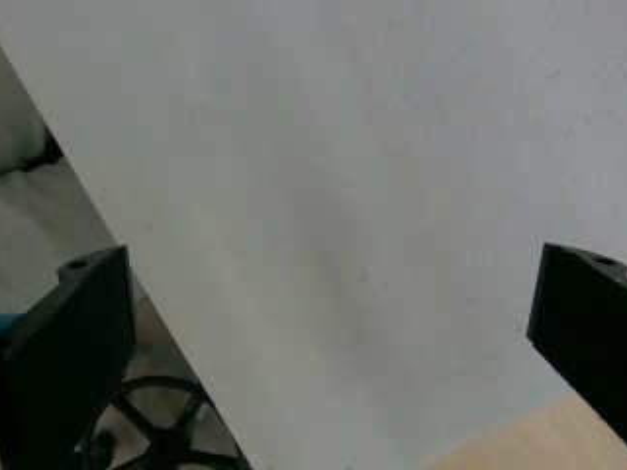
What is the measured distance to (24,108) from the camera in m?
0.361

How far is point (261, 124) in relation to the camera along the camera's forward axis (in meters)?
0.202

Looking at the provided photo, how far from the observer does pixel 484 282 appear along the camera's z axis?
21.1cm

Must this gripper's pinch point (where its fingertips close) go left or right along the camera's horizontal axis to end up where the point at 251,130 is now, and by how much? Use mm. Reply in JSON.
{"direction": "left", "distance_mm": 31}

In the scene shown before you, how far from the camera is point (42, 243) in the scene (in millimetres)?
321

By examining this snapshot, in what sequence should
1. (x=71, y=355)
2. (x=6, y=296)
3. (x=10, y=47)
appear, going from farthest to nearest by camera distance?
(x=6, y=296)
(x=10, y=47)
(x=71, y=355)

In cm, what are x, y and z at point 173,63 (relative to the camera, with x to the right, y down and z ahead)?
(-6.7, -8.2, 19.9)

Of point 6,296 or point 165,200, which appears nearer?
point 165,200

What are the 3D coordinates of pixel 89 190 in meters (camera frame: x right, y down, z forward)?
(-0.111, -0.022, 0.203)

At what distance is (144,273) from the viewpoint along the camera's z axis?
208 millimetres

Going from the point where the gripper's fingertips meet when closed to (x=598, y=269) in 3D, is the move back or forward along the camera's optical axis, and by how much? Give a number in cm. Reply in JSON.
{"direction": "back", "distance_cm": 2.9}

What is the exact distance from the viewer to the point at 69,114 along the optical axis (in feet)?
0.656

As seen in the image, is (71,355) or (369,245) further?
(369,245)

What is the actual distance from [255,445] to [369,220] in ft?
0.424

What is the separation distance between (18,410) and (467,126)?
0.658 ft

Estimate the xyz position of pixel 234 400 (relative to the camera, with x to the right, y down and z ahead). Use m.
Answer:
(-0.041, 0.085, 0.215)

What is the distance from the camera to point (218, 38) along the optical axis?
19.8 centimetres

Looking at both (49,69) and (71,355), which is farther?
(49,69)

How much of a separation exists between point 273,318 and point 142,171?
0.318ft

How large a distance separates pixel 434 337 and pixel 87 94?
8.15 inches

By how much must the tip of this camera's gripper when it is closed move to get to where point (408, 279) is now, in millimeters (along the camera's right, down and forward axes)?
(44, 15, 98)

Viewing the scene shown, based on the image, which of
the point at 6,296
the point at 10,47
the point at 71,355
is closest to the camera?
the point at 71,355

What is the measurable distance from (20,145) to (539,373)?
446 mm

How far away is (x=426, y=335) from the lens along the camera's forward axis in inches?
8.40

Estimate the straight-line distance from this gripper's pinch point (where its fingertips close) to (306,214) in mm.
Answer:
96

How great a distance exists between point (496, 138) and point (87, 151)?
0.646ft

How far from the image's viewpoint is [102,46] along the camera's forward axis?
0.649ft
